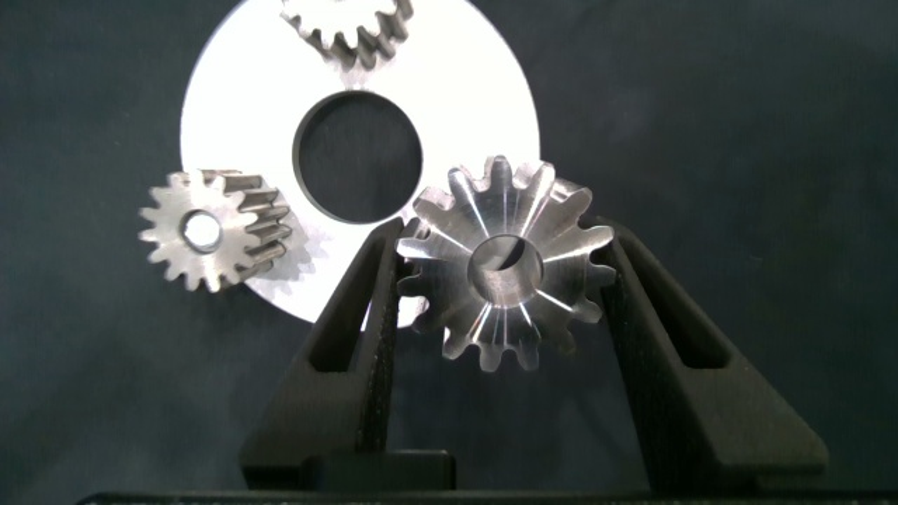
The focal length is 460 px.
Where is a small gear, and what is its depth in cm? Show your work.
Position in the image: (216, 232)
Endpoints: (215, 171), (215, 291)
Apparent span = 291 - 171 = 120 px
Real span: about 4.0 cm
Depth = focal length * real span / apparent span = 460 * 4.0 / 120 = 15.3 cm
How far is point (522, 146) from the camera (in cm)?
16.8
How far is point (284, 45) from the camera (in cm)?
16.4
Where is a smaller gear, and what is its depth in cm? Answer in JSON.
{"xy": [354, 28], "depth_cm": 13.9}
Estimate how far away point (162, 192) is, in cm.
15.0
